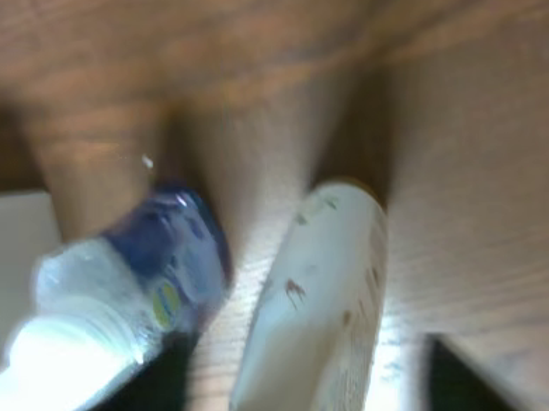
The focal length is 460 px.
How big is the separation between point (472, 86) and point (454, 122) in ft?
0.066

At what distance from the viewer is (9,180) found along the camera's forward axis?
29.7cm

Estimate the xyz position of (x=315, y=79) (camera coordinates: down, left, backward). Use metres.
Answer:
(-0.067, -0.022, -0.241)

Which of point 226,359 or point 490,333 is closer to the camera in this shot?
point 490,333

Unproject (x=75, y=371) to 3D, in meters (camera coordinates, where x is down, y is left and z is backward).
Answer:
(0.058, 0.070, -0.166)

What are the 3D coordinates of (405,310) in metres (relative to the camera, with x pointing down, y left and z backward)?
(0.063, -0.078, -0.267)

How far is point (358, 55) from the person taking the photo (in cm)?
23.3

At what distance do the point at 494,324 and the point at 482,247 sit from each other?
49mm

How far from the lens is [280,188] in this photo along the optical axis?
0.860ft

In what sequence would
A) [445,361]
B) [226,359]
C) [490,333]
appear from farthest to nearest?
[226,359] → [490,333] → [445,361]

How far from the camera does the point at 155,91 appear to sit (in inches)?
10.30

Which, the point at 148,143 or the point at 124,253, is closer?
the point at 124,253

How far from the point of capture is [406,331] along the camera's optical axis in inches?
10.66

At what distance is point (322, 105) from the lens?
0.244 metres

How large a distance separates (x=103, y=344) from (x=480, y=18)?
0.222m

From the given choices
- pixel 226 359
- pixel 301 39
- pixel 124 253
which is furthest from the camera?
pixel 226 359

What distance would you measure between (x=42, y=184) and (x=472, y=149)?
0.841 feet

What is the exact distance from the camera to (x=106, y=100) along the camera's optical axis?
10.60 inches

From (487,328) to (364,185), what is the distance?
11.3 cm

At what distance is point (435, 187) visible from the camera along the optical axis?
0.243m

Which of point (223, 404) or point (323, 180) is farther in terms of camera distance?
point (223, 404)

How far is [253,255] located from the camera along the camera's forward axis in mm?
277

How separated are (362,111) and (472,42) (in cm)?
6.4
